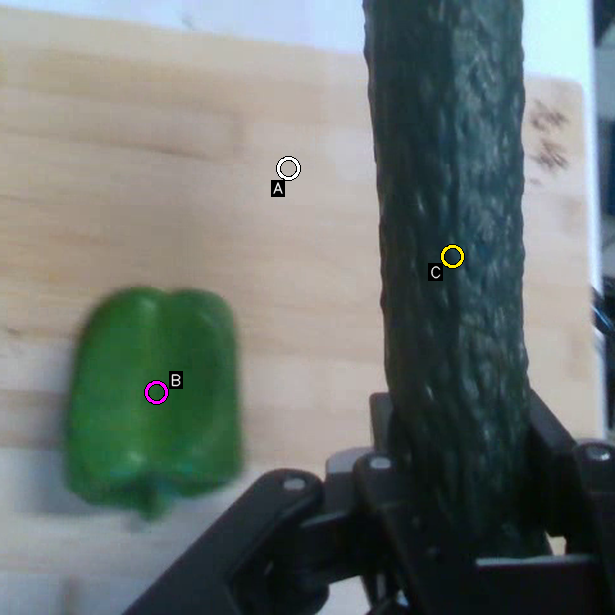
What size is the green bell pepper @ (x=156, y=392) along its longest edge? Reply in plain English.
Maybe 87 mm.
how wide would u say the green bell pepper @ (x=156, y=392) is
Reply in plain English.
The green bell pepper @ (x=156, y=392): about 60 mm.
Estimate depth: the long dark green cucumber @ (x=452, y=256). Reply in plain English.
I'd say 148 mm.
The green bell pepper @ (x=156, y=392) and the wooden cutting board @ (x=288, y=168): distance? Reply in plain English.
About 146 mm.
